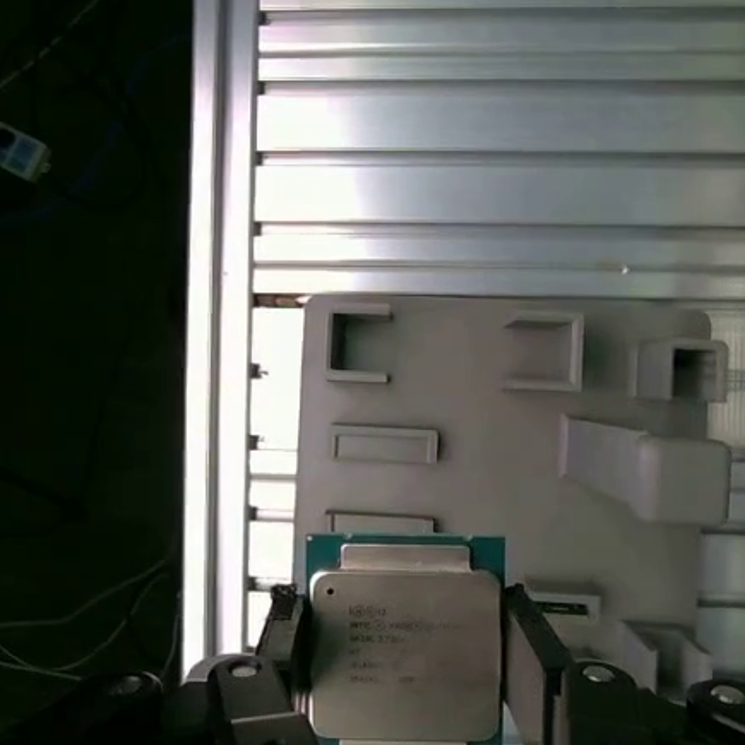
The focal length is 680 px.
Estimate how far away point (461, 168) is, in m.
0.372
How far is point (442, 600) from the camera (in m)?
0.149
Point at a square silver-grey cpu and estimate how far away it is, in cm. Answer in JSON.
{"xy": [406, 617], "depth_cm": 14.9}
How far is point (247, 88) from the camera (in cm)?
37.9
